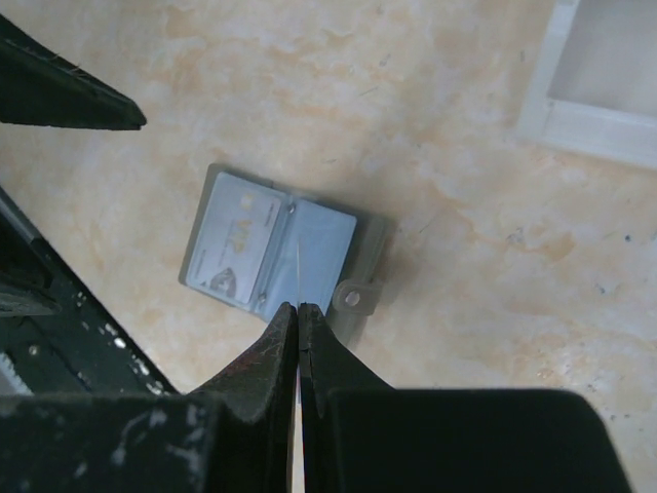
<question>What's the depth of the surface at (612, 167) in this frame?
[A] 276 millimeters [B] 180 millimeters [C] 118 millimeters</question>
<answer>[A] 276 millimeters</answer>
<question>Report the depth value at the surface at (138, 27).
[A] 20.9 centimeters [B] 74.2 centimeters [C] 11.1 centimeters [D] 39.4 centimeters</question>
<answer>[D] 39.4 centimeters</answer>
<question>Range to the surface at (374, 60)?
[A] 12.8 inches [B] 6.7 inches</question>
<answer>[A] 12.8 inches</answer>
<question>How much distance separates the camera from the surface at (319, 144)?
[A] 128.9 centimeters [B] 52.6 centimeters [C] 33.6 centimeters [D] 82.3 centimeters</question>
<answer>[C] 33.6 centimeters</answer>
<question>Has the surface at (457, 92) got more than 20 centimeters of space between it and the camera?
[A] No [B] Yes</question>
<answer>[B] Yes</answer>
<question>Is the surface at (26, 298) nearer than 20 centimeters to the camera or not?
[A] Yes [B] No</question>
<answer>[A] Yes</answer>
